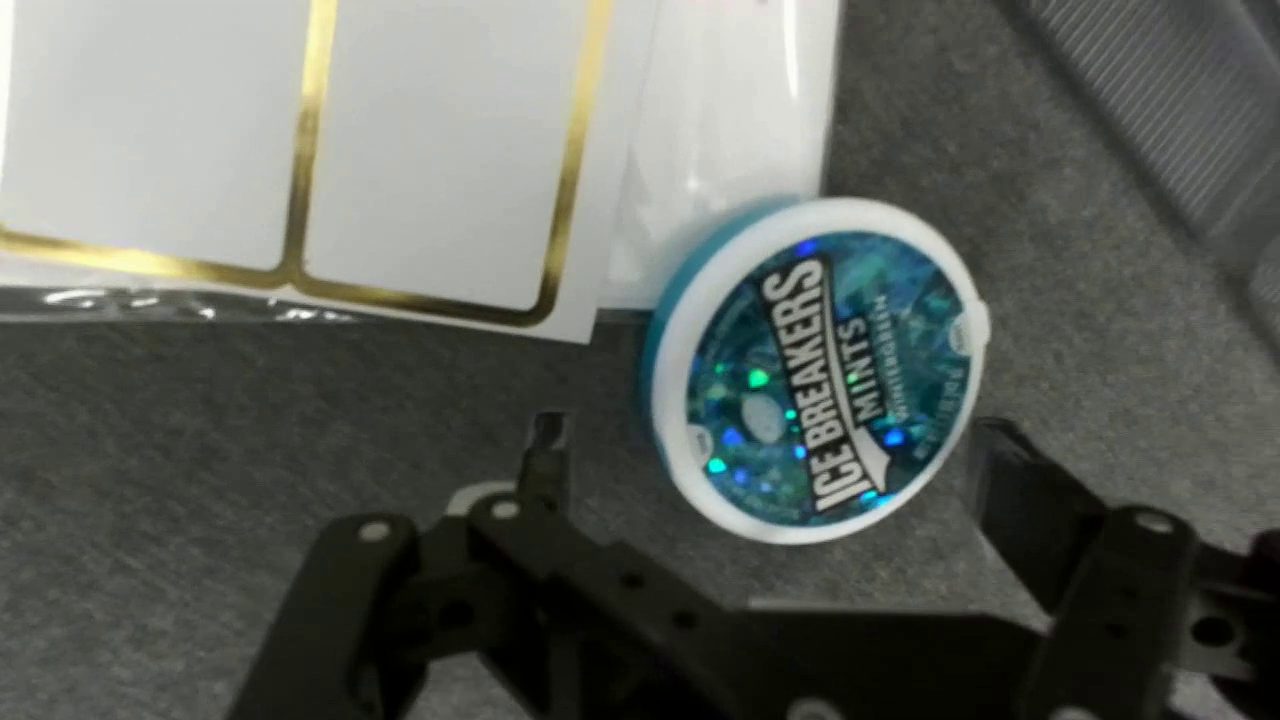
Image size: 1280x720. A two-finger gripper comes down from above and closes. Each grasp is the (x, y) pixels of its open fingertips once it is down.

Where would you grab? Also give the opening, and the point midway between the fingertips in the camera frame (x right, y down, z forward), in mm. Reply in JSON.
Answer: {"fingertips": [[703, 528], [888, 194]], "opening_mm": 90, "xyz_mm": [36, 0, 174]}

